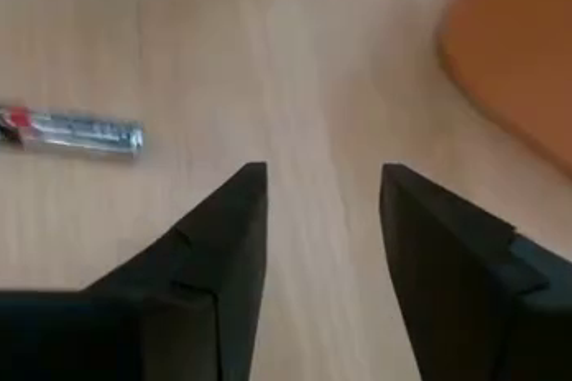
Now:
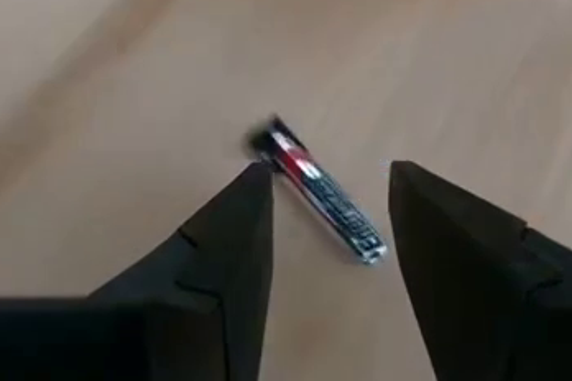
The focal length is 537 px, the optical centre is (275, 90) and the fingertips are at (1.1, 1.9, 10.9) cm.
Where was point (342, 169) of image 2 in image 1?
[73, 98]
